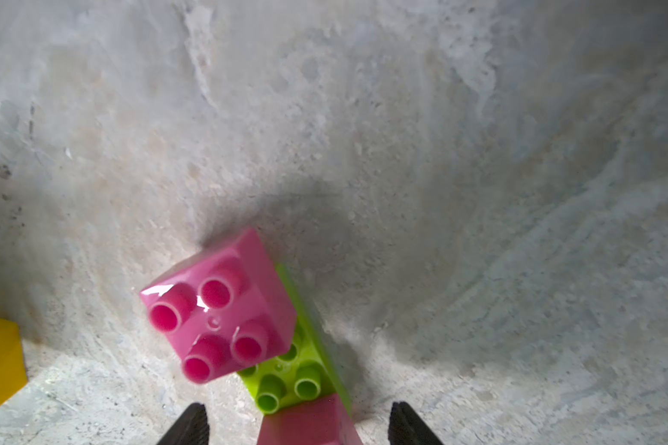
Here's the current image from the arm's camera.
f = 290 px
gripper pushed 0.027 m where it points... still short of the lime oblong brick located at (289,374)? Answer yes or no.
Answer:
no
